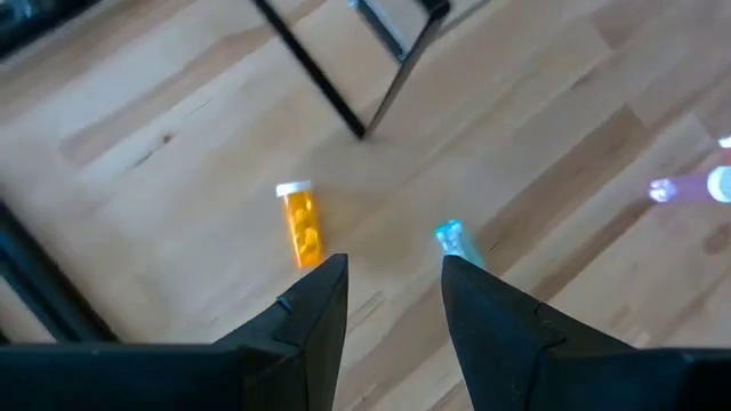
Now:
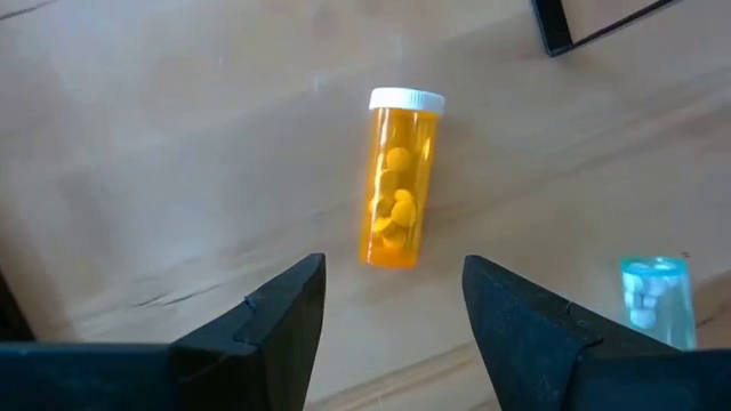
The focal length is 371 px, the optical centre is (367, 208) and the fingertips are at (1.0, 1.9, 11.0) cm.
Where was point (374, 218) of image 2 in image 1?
[297, 246]
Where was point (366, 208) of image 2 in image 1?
[293, 243]
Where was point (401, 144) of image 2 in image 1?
[299, 208]
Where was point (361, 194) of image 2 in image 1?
[289, 238]
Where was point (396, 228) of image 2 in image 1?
[309, 247]
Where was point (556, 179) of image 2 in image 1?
[386, 199]
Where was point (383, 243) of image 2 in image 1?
[306, 256]
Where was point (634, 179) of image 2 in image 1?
[424, 187]
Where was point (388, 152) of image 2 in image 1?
[294, 213]
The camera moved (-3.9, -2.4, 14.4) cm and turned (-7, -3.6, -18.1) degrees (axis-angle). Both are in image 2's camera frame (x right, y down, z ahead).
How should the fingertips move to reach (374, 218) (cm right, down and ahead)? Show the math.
Match in image 1: (297, 246)
Lens distortion: small
With the camera's turn undone = (297, 246) rotated by (7, 3.6, 18.1) degrees = (319, 181)
Disparity in x = 319 − 374 = -55 px
Pixels from centre = 319 − 367 = -48 px
Depth = (focal length × move right − pixels from centre × move ahead) / disparity = (371 × (-3.9) − (-48) × 14.4) / (-55) = (-1446.9 − (-691.2)) / (-55) = -755.7 / (-55) = 13.7 cm
Right of the camera = (x − centre x) × depth / focal length = (374 − 367) × 13.7 / 371 = 0.3 cm
Down from the camera = (y − centre y) × depth / focal length = (218 − 208) × 13.7 / 371 = 0.4 cm
Offset = (right, down, depth) − fingertips = (0.3, 0.4, 13.7) − (1.0, 1.9, 11.0) = (-0.7, -1.5, 2.7) cm
Would the fingertips close on that exact spot? no
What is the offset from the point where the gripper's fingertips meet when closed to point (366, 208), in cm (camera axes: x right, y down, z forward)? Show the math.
Match in image 1: (293, 243)
Lens distortion: small
With the camera's turn undone = (293, 243) rotated by (7, 3.6, 18.1) degrees = (317, 177)
Disparity in x = 317 − 366 = -49 px
Pixels from centre = 317 − 367 = -50 px
Depth = (focal length × move right − pixels from centre × move ahead) / disparity = (371 × (-3.9) − (-50) × 14.4) / (-49) = (-1446.9 − (-720)) / (-49) = -726.9 / (-49) = 14.8 cm
Right of the camera = (x − centre x) × depth / focal length = (366 − 367) × 14.8 / 371 = 0.0 cm
Down from the camera = (y − centre y) × depth / focal length = (208 − 208) × 14.8 / 371 = 0.0 cm
Offset = (right, down, depth) − fingertips = (0.0, 0.0, 14.8) − (1.0, 1.9, 11.0) = (-1.0, -1.9, 3.8) cm
Would the fingertips close on that exact spot? no
